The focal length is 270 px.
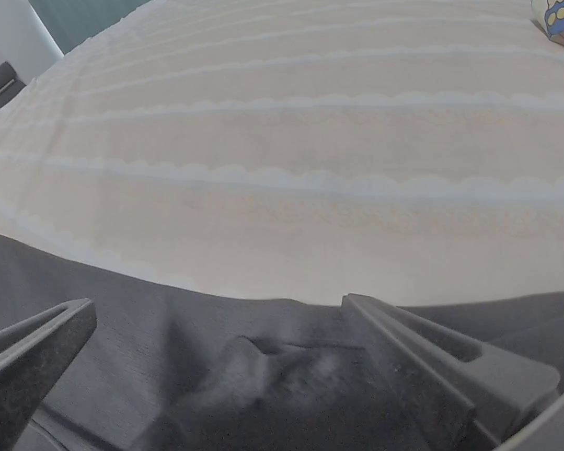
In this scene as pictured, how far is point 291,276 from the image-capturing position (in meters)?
0.126

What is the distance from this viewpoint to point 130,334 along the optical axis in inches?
4.46

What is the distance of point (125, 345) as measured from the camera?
4.35 inches

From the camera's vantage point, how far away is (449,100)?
16.6cm

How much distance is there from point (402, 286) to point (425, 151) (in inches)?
3.14

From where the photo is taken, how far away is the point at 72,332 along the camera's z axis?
6.8 centimetres

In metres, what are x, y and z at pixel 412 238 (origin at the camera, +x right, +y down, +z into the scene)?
(0.060, 0.007, 0.125)

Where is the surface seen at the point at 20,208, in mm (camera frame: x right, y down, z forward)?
(-256, -3, 190)

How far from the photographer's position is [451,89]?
17.1 cm

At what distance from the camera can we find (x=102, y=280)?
0.131 meters

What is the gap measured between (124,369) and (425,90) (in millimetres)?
245

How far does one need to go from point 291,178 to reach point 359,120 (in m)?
0.063

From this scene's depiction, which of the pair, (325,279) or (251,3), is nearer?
(325,279)

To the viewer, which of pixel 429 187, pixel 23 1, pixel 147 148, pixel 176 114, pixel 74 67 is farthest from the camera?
pixel 23 1

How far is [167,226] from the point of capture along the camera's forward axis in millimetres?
153

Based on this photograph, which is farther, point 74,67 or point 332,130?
point 74,67

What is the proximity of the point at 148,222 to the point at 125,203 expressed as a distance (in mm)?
33

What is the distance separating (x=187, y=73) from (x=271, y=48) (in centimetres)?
10.3

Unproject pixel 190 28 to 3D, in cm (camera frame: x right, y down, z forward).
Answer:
(-15.4, -35.8, 39.0)

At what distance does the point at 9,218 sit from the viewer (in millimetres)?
184

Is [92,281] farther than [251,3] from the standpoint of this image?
No

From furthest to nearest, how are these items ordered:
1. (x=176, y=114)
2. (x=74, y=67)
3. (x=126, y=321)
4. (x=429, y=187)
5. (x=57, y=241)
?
(x=74, y=67) → (x=176, y=114) → (x=57, y=241) → (x=429, y=187) → (x=126, y=321)

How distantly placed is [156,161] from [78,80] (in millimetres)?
429
